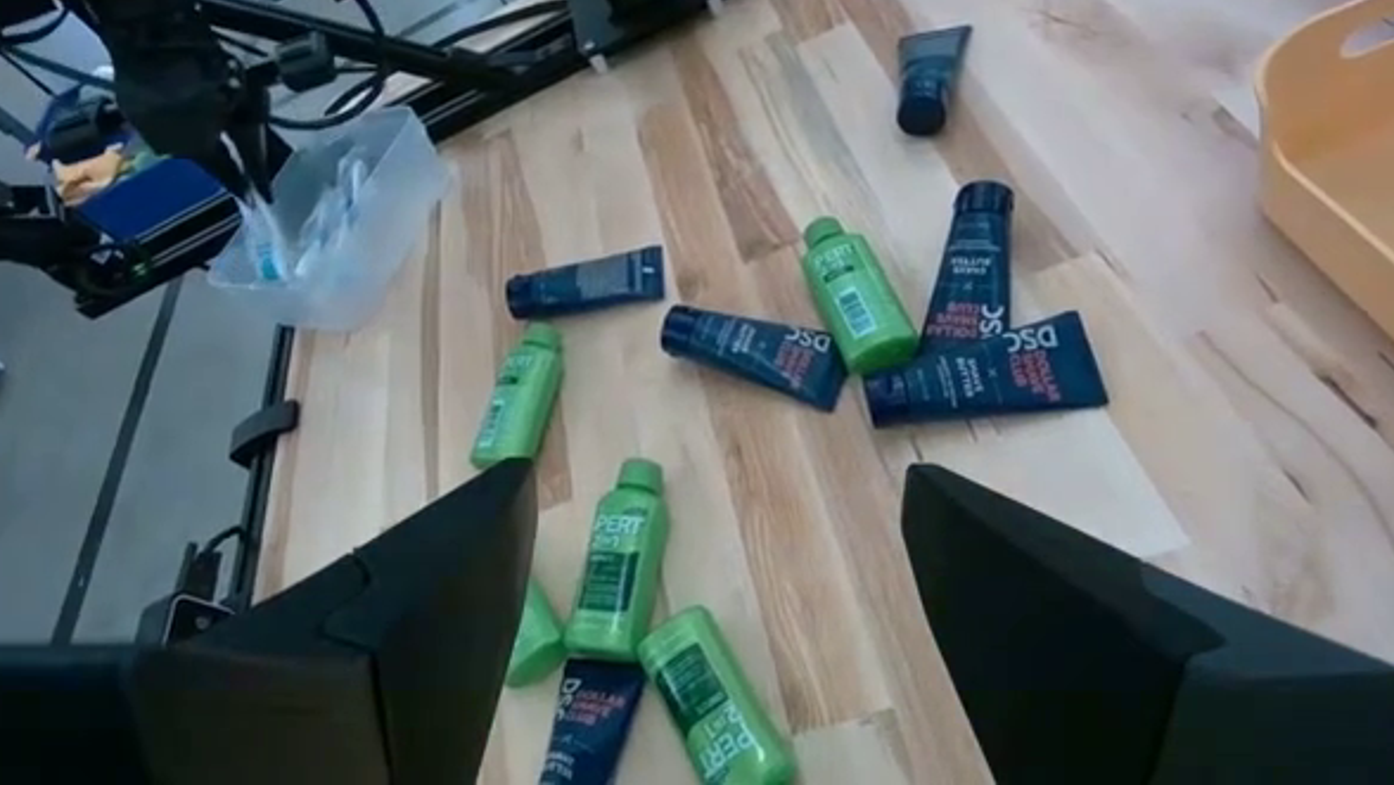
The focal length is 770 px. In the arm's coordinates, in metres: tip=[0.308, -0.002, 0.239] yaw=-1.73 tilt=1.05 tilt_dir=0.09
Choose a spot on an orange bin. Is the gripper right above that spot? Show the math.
Orange bin: pixel (1328, 88)
Where the gripper would land: (933, 772)
Offset right in the picture ≈ 0.224 m
Offset up in the picture ≈ 0.247 m
Picture right, in the arm's axes = (cos(yaw), sin(yaw)) = (cos(-1.73), sin(-1.73)) = (-0.159, -0.987)
Picture up, in the arm's axes = (-sin(yaw), cos(yaw)) = (0.987, -0.159)
Move = offset right × picture right + offset up × picture up = 0.224 × (-0.159, -0.987) + 0.247 × (0.987, -0.159) = (0.208, -0.260) m
Goal = tip + move = (0.308, -0.002) + (0.208, -0.260) = (0.516, -0.262) m
Distance to move = √(0.208² + (-0.260)²) = 0.333 m
Lined up (within 0.02 m)? 0.333 ≥ 0.02, so no
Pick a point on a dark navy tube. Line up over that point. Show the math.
Dark navy tube: pixel (781, 356)
Where the gripper would land: (933, 772)
Offset right in the picture ≈ -0.036 m
Offset up in the picture ≈ 0.197 m
Picture right, in the arm's axes = (cos(yaw), sin(yaw)) = (cos(-1.73), sin(-1.73)) = (-0.159, -0.987)
Picture up, in the arm's axes = (-sin(yaw), cos(yaw)) = (0.987, -0.159)
Move = offset right × picture right + offset up × picture up = -0.036 × (-0.159, -0.987) + 0.197 × (0.987, -0.159) = (0.200, 0.004) m
Goal = tip + move = (0.308, -0.002) + (0.200, 0.004) = (0.508, 0.002) m
Distance to move = √(0.200² + 0.004²) = 0.200 m
Lined up already (within 0.02 m)? 0.200 ≥ 0.02, so no
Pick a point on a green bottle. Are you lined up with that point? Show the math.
Green bottle: pixel (854, 297)
Where the gripper would land: (933, 772)
Offset right in the picture ≈ 0.008 m, after correcting for the viewing angle (in raw pixels, the point is left of the landing spot)
Offset up in the picture ≈ 0.215 m
Picture right, in the arm's axes = (cos(yaw), sin(yaw)) = (cos(-1.73), sin(-1.73)) = (-0.159, -0.987)
Picture up, in the arm's axes = (-sin(yaw), cos(yaw)) = (0.987, -0.159)
Move = offset right × picture right + offset up × picture up = 0.008 × (-0.159, -0.987) + 0.215 × (0.987, -0.159) = (0.211, -0.042) m
Goal = tip + move = (0.308, -0.002) + (0.211, -0.042) = (0.519, -0.044) m
Distance to move = √(0.211² + (-0.042)²) = 0.215 m
Lined up (within 0.02 m)? 0.215 ≥ 0.02, so no
